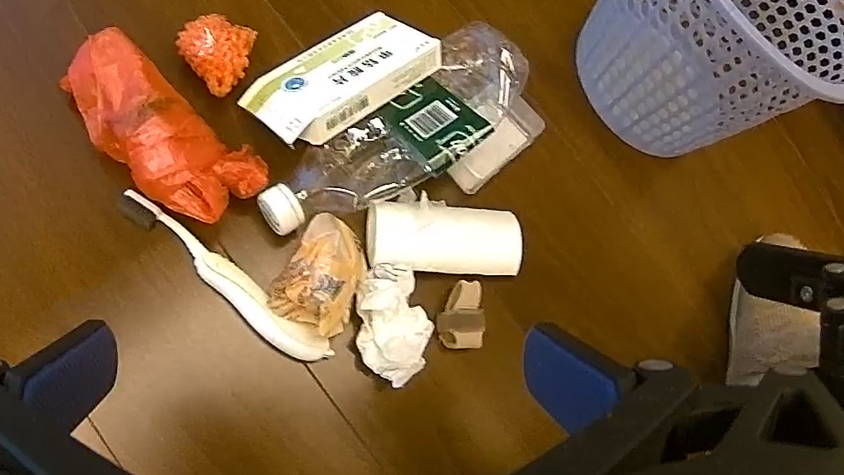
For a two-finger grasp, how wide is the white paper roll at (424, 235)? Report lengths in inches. 1.9 inches.
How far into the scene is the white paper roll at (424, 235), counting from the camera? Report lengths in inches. 17.0 inches.
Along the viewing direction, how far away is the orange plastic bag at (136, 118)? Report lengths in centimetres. 38.5 centimetres.
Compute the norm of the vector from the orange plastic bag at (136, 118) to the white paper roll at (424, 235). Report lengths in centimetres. 21.0 centimetres.
